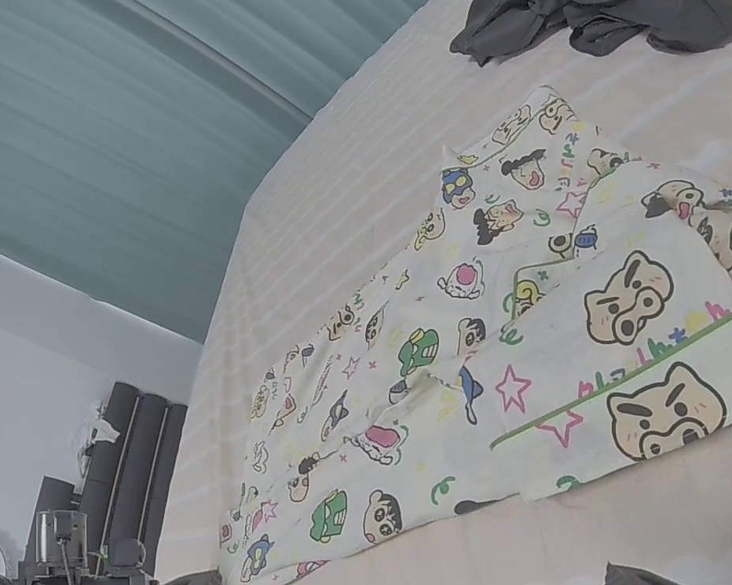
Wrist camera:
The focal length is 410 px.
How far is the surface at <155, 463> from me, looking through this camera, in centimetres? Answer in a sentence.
The range from the camera to the surface at <155, 463> is 198.1 centimetres.
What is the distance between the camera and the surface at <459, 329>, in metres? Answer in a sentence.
The surface at <459, 329> appears at a camera distance of 0.326 metres.
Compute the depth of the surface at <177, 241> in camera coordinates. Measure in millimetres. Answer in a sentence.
The camera is separated from the surface at <177, 241> by 2098 millimetres.
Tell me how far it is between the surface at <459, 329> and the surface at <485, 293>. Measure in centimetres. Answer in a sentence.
The distance separating the surface at <459, 329> and the surface at <485, 293> is roughly 3.7 centimetres.
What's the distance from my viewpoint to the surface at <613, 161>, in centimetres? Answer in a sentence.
The surface at <613, 161> has a depth from the camera of 26.2 centimetres.
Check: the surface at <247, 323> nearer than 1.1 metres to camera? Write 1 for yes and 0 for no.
1
